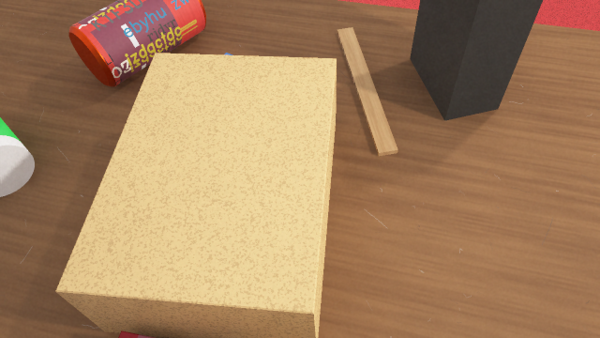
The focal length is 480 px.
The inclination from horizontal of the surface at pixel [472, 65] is 90°.
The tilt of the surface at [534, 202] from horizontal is 0°.
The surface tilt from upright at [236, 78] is 90°.
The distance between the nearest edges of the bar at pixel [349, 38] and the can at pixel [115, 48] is 5.5 in.
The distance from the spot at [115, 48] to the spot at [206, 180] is 8.1 in.
